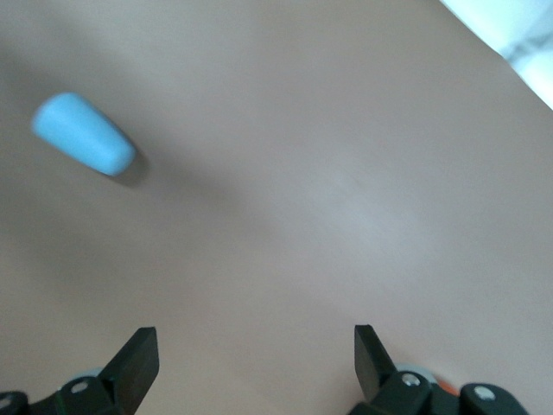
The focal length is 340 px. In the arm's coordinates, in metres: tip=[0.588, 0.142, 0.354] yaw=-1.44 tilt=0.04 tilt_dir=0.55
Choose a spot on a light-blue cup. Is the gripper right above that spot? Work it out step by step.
Light-blue cup: pixel (66, 121)
Spot straight below the gripper: (273, 229)
Gap right in the image ~ -0.264 m
Gap up in the image ~ 0.155 m
Image right, in the arm's axes = (cos(yaw), sin(yaw)) = (cos(-1.44), sin(-1.44)) = (0.130, -0.991)
Image up, in the arm's axes = (-sin(yaw), cos(yaw)) = (0.991, 0.130)
Move = gap right * image right + gap up * image up = -0.264 * (0.130, -0.991) + 0.155 * (0.991, 0.130) = (0.119, 0.282) m
Goal = tip + move = (0.588, 0.142) + (0.119, 0.282) = (0.707, 0.424) m
Distance to move = sqrt(0.119**2 + 0.282**2) = 0.306 m
Lined up (within 0.02 m)? 0.306 >= 0.02, so no
